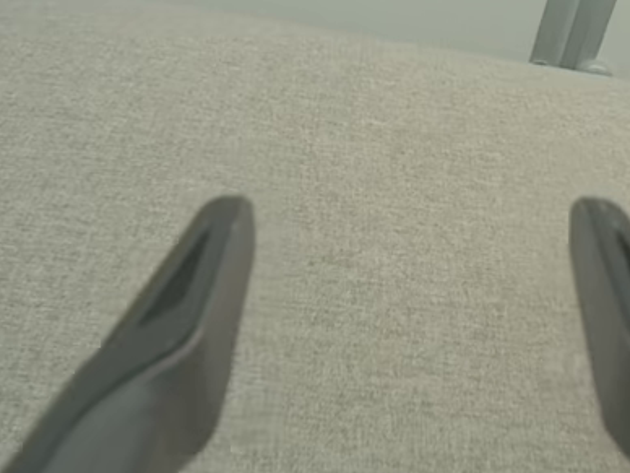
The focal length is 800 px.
(1) Depth comparison between the surface at x=338, y=15 and the surface at x=382, y=132: which is farther? Use a full sentence.
Solution: Out of the surface at x=338, y=15 and the surface at x=382, y=132, the one further from the camera is the surface at x=338, y=15.
(2) Say which is more distant from the camera: the surface at x=544, y=272 or the surface at x=345, y=418. Use a full sentence.
Solution: Of the surface at x=544, y=272 and the surface at x=345, y=418, the one sitting further away is the surface at x=544, y=272.
(3) distance the surface at x=132, y=184 and the surface at x=382, y=132
Use a full sentence.
Solution: The surface at x=382, y=132 lies at a distance from the surface at x=132, y=184 of about 10.2 cm.
(4) Depth reading at the surface at x=132, y=184? Use a full sentence.
Solution: Measured from the camera, the surface at x=132, y=184 is 26.9 cm away.
(5) Give the depth of the surface at x=512, y=335 relative to the camera. Use a full sentence.
Solution: The surface at x=512, y=335 is at a depth of 23.5 cm.
(6) How far off is the surface at x=36, y=151 from whoever took this picture? Use a full sentence.
Solution: The depth of the surface at x=36, y=151 is 27.6 cm.
(7) How far is the surface at x=36, y=151 located from the surface at x=544, y=272? Use a full sentence.
Solution: The straight-line distance between the surface at x=36, y=151 and the surface at x=544, y=272 is 17.5 cm.
(8) Give me the direct distance from the surface at x=338, y=15 to the surface at x=345, y=418. Use a full sentence.
Solution: The distance separating the surface at x=338, y=15 and the surface at x=345, y=418 is roughly 53.1 cm.
